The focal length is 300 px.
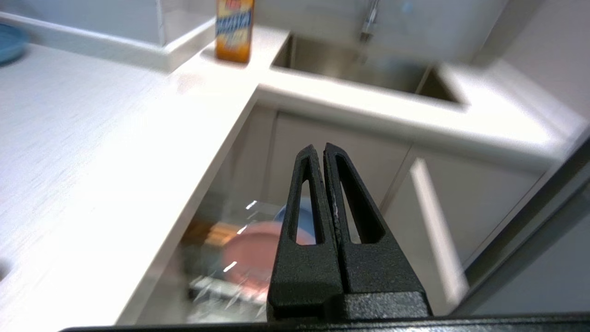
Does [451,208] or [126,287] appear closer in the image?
[126,287]

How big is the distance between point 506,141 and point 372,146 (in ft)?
0.912

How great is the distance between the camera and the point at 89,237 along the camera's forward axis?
0.932 feet

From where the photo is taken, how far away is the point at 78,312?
235 mm

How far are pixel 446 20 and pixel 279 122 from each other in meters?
0.694

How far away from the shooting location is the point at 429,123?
25.03 inches

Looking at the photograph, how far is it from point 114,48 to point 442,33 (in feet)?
3.173

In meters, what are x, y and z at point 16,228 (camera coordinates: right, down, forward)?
(-0.262, 0.056, 0.280)

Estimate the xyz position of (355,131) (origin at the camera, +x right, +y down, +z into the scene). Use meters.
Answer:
(0.139, -0.088, 0.701)

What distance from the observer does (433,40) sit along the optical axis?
3.327 feet

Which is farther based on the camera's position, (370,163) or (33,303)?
(370,163)

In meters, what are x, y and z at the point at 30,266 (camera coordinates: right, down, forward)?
(-0.227, 0.083, 0.255)

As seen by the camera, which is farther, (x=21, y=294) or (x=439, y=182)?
(x=439, y=182)

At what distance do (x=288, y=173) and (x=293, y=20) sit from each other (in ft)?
1.835

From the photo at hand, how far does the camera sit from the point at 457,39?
3.295 ft

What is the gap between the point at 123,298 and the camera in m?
0.247

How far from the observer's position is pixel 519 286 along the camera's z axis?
0.779 meters

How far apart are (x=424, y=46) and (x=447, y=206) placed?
0.583 metres

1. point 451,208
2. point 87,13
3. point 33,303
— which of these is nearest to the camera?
point 33,303

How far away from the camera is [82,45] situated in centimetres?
57.6

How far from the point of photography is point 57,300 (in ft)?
0.782

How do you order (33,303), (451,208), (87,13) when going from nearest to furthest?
(33,303), (87,13), (451,208)

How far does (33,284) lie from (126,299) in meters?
0.076
